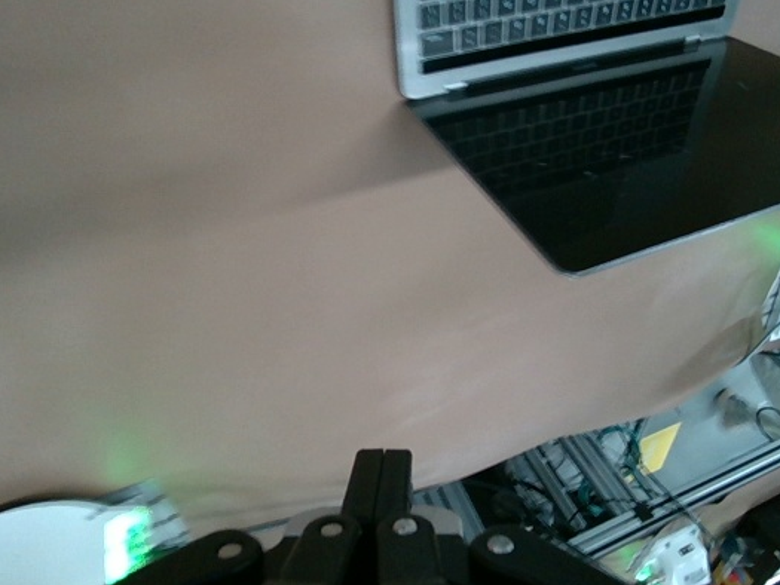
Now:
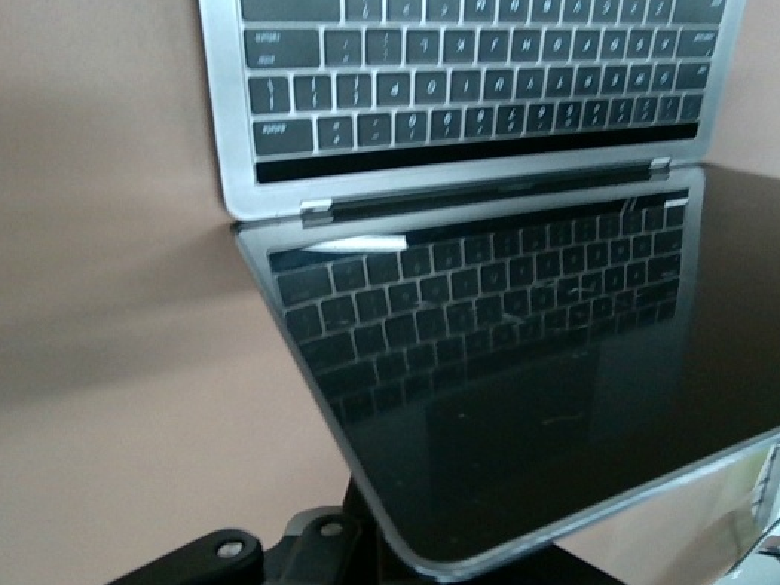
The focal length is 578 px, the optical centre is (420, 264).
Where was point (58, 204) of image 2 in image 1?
[309, 95]
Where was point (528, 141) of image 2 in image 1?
[595, 32]
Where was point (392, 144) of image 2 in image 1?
[505, 42]
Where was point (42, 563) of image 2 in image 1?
[288, 322]
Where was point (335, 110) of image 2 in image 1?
[469, 22]
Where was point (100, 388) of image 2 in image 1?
[324, 211]
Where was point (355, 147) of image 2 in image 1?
[482, 46]
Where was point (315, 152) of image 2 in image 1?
[457, 51]
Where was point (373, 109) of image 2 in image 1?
[493, 19]
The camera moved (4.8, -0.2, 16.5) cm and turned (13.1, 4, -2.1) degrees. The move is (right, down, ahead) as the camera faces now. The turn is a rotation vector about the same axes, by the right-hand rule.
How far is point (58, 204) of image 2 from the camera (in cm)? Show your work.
Match in image 1: (309, 95)
Lens distortion: small
Without the rotation = (309, 95) rotated by (-13.1, -4, 2.1) degrees = (275, 226)
Parallax in x = 275 − 58 = 217 px
Pixels from centre = 275 − 420 = -145 px
Depth = (focal length × move right − pixels from centre × move ahead) ÷ parallax = (578 × 4.8 − (-145) × 16.5) ÷ 217 = (2774.4 − (-2392.5)) ÷ 217 = 5166.9 ÷ 217 = 23.8 cm
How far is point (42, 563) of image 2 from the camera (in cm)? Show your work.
Match in image 1: (288, 322)
Lens distortion: small
Without the rotation = (288, 322) rotated by (-13.1, -4, 2.1) degrees = (232, 458)
Parallax in x = 232 − 42 = 190 px
Pixels from centre = 232 − 420 = -188 px
Depth = (focal length × move right − pixels from centre × move ahead) ÷ parallax = (578 × 4.8 − (-188) × 16.5) ÷ 190 = (2774.4 − (-3102)) ÷ 190 = 5876.4 ÷ 190 = 30.9 cm
